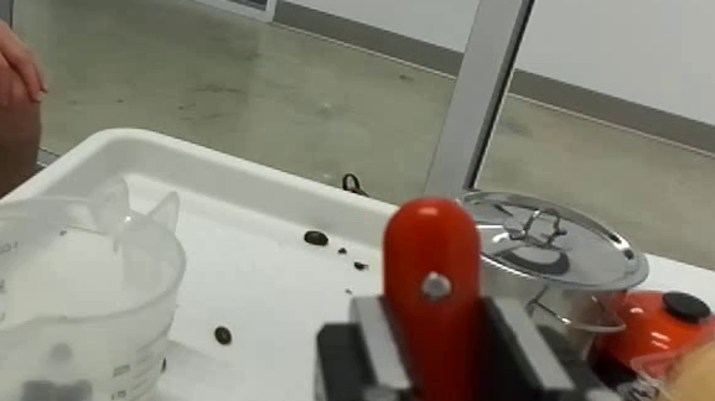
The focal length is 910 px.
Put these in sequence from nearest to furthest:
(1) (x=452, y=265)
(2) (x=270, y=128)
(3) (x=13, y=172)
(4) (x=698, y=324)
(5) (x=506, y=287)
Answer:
(1) (x=452, y=265), (5) (x=506, y=287), (4) (x=698, y=324), (3) (x=13, y=172), (2) (x=270, y=128)

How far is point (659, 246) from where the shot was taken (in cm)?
227.1

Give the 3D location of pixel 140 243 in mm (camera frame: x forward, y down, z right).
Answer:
(340, 16, -83)

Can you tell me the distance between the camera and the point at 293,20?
3.135 m

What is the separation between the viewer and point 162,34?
2.832 meters

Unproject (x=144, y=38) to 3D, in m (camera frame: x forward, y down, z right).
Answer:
(2.774, -0.496, -0.656)

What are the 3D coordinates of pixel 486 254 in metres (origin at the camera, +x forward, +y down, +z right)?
(0.413, 0.024, 0.057)

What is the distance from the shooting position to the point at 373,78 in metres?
2.859

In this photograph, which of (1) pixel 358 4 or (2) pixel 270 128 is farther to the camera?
(1) pixel 358 4

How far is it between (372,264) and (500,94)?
1207 mm

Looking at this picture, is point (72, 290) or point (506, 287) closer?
point (72, 290)

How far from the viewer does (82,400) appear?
0.289m

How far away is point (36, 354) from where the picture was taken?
0.276 m

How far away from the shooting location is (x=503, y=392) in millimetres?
152

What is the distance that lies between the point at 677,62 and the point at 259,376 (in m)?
2.689

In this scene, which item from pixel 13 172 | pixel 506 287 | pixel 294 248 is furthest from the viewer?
pixel 13 172

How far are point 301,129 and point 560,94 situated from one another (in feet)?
3.307

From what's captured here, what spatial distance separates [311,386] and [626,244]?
168 millimetres

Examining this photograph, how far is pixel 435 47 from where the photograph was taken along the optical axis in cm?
299.3

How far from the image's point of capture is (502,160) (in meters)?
2.555

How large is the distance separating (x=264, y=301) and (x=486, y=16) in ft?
4.002

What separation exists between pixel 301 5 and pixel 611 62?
39.72 inches

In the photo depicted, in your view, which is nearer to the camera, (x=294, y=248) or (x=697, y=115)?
(x=294, y=248)
